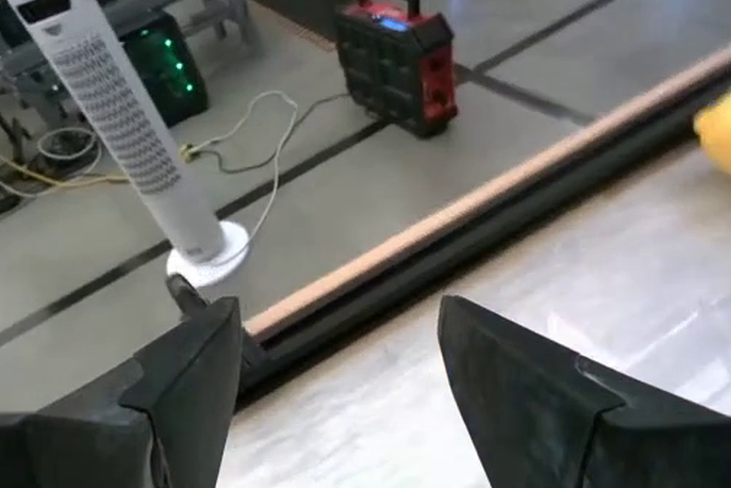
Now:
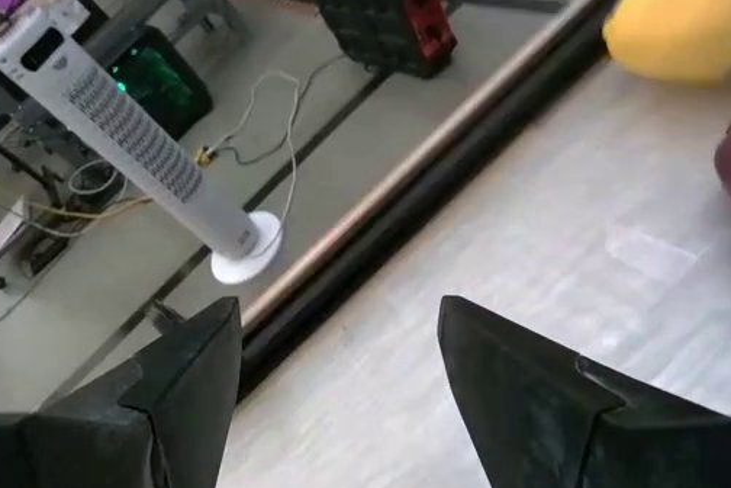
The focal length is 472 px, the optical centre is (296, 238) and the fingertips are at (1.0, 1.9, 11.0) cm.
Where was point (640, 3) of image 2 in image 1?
out of view
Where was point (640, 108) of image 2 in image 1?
[715, 204]
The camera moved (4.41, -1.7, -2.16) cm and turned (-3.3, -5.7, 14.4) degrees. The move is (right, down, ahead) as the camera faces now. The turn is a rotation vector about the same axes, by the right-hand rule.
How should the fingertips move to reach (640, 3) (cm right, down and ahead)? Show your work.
In image 1: out of view, so can't triangulate
Depth ≈ 19.3 cm
Right of the camera ≈ 14.3 cm
Down from the camera ≈ -9.8 cm
Offset = (right, down, depth) - fingertips = (14.3, -9.8, 19.3) - (1.0, 1.9, 11.0) = (13.3, -11.7, 8.3) cm
Would the fingertips close on that exact spot? no
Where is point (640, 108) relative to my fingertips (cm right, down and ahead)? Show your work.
In image 1: (715, 204)
Lens distortion: small
Corrected for the turn = (715, 204) rotated by (3.3, 5.7, -14.4) degrees = (785, 50)
Parallax in x = 785 - 640 = 145 px
Pixels from centre = 785 - 296 = 489 px
Depth = (focal length × move right - pixels from centre × move ahead) / parallax = (472 × 4.41 - 489 × (-2.16)) / 145 = (2081.52 - (-1056.24)) / 145 = 3137.76 / 145 = 21.6 cm
Right of the camera ≈ 16.0 cm
Down from the camera ≈ -6.1 cm
Offset = (right, down, depth) - fingertips = (16.0, -6.1, 21.6) - (1.0, 1.9, 11.0) = (15.0, -8.0, 10.6) cm
Would the fingertips close on that exact spot? no
